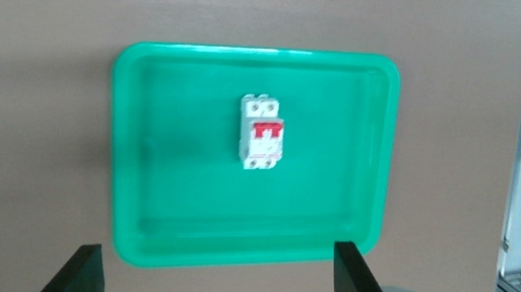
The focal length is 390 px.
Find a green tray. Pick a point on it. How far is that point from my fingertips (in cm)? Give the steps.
Where the fingertips would meet: at (218, 249), depth: about 16.4 cm
Green tray: at (188, 207), depth: about 48.1 cm
Ahead = object depth - fingertip depth = 48.1 - 16.4 = 31.7 cm
Right of the fingertips: about -5.8 cm
Down from the fingertips: about 6.3 cm
Distance = sqrt(ahead^2 + right^2 + down^2) = sqrt(31.7^2 + (-5.8)^2 + 6.3^2) = 32.8 cm
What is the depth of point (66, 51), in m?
0.42
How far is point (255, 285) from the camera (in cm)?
51.7
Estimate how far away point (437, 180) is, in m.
0.53
